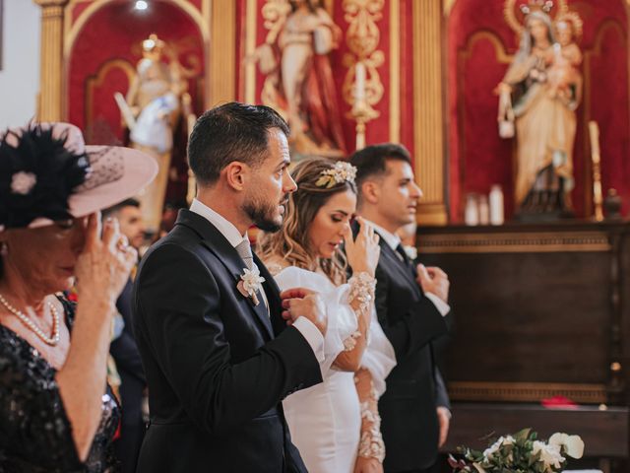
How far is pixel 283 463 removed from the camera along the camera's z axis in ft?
6.82

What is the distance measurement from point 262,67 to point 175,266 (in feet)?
18.4

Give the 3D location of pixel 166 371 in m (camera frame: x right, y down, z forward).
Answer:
(-0.30, 0.28, 1.95)

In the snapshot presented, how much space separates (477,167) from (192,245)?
230 inches

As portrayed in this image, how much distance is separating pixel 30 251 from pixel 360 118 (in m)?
5.49

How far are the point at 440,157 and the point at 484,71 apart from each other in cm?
100

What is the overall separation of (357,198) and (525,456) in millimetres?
1356

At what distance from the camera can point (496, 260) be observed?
6.84 meters

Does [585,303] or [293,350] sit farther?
[585,303]

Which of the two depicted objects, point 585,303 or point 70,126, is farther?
point 585,303

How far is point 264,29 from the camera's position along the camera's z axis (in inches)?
298

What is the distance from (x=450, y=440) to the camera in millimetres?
5520

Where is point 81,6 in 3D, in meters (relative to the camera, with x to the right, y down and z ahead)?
(-1.99, -1.96, 8.12)

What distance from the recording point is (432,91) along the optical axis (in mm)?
7305

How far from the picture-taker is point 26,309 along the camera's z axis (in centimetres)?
171

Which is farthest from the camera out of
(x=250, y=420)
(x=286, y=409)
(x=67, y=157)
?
(x=286, y=409)

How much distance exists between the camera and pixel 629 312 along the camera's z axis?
258 inches

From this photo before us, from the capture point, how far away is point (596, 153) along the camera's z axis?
6988 mm

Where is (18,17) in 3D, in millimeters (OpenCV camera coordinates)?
(-2610, -1926, 8367)

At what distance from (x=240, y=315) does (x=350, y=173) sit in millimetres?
1070

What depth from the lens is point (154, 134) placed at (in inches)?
307

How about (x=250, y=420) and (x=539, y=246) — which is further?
(x=539, y=246)

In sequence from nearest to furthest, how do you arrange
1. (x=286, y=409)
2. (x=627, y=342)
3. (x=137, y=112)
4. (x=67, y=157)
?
(x=67, y=157) → (x=286, y=409) → (x=627, y=342) → (x=137, y=112)
